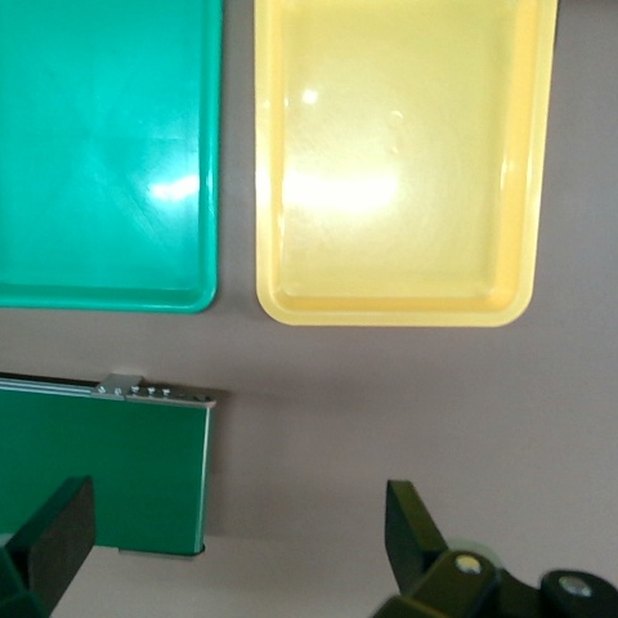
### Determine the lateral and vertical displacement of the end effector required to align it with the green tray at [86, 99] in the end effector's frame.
Left by 17.1 cm and up by 22.7 cm.

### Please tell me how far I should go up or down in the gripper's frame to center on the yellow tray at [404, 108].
Up by 21.6 cm.

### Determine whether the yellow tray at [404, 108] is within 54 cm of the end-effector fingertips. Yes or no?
Yes.

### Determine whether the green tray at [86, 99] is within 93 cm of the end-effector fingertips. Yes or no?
Yes.

